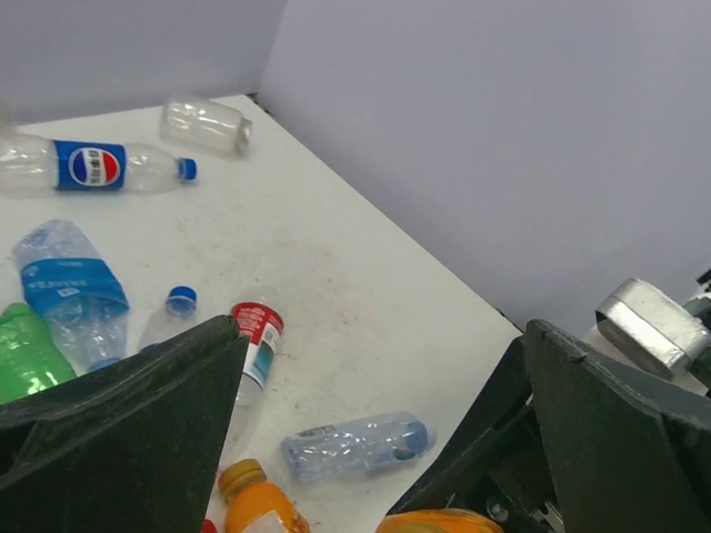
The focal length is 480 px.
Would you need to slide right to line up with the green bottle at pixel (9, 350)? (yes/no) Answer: No.
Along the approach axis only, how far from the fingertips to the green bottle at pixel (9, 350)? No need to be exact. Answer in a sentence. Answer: The along-axis distance from the fingertips to the green bottle at pixel (9, 350) works out to 112 mm.
